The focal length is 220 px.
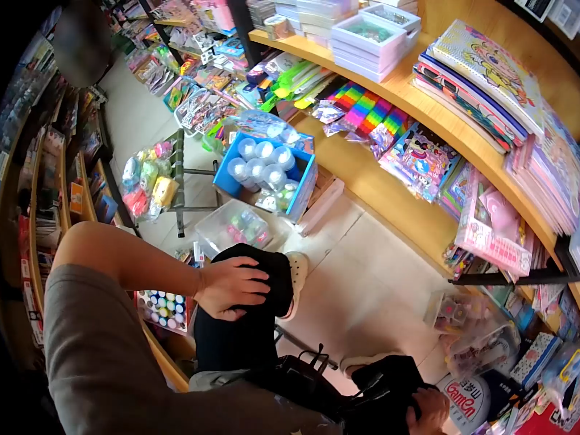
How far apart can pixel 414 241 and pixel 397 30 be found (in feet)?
2.318

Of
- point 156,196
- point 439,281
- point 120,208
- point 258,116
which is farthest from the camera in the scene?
point 120,208

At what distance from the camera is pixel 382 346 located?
73.2 centimetres

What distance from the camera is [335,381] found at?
0.668 m

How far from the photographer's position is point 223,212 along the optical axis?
2.884 ft

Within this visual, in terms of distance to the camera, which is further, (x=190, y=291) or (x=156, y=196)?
(x=156, y=196)

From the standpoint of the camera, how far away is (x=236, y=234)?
2.816 feet

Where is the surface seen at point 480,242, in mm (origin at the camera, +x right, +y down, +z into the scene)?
(337, 46, 291)

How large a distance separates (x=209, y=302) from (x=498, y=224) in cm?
55.5

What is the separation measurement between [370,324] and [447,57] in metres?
0.870

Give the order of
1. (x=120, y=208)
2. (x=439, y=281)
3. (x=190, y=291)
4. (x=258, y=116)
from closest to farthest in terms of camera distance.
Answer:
(x=190, y=291), (x=258, y=116), (x=439, y=281), (x=120, y=208)

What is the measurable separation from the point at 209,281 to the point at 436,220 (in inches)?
29.30

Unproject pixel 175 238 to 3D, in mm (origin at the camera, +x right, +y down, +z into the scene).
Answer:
(-530, 95, 924)

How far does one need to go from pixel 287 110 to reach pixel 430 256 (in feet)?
2.540

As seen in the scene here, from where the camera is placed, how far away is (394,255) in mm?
763

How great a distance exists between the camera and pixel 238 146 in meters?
0.577

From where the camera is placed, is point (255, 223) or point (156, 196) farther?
point (255, 223)

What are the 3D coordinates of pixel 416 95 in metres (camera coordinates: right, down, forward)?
(0.196, -0.200, 0.278)

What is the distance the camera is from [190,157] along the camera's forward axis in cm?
103.3

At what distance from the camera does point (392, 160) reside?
43.4 centimetres

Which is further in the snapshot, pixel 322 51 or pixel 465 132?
pixel 322 51

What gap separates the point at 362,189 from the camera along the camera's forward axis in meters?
0.786

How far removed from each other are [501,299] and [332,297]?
0.715 metres
